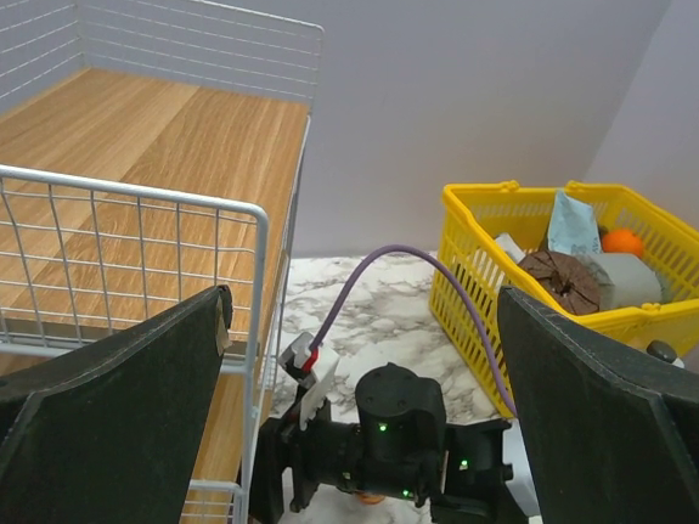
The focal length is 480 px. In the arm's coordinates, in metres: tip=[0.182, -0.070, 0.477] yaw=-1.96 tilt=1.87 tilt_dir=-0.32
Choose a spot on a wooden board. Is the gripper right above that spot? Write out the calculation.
Wooden board: at (107, 125)
Where the gripper would land: (335, 403)
Gap right in the image ~ -0.172 m
Gap up in the image ~ 0.192 m
Image right, in the arm's axes = (cos(yaw), sin(yaw)) = (cos(-1.96), sin(-1.96)) = (-0.379, -0.925)
Image up, in the arm's axes = (-sin(yaw), cos(yaw)) = (0.925, -0.379)
Move = gap right * image right + gap up * image up = -0.172 * (-0.379, -0.925) + 0.192 * (0.925, -0.379) = (0.243, 0.086) m
New position = tip + move = (0.182, -0.070) + (0.243, 0.086) = (0.425, 0.016) m
Length of the move = sqrt(0.243**2 + 0.086**2) = 0.258 m
Lined up (within 0.02 m)? 0.258 >= 0.02, so no
